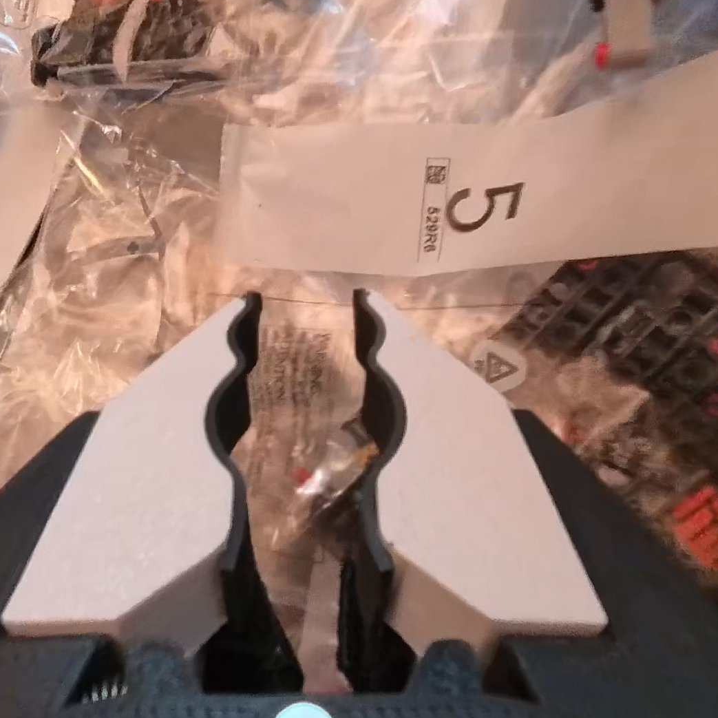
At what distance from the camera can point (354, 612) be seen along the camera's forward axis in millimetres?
149

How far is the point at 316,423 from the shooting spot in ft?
0.531

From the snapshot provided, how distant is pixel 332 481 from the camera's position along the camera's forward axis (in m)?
0.157

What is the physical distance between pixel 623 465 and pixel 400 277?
7.0 centimetres

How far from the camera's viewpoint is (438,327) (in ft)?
0.488

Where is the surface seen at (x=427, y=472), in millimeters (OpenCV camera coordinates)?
(9, 17, 83)

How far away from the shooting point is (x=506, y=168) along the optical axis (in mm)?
144

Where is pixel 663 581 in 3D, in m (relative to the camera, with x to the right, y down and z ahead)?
(0.036, 0.027, 0.071)

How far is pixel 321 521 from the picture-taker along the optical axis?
15.6 cm

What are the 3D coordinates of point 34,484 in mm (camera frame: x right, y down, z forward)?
(-47, 18, 76)

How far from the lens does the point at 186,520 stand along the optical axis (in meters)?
0.073

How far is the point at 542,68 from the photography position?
0.172m

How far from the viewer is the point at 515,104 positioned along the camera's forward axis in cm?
17.1
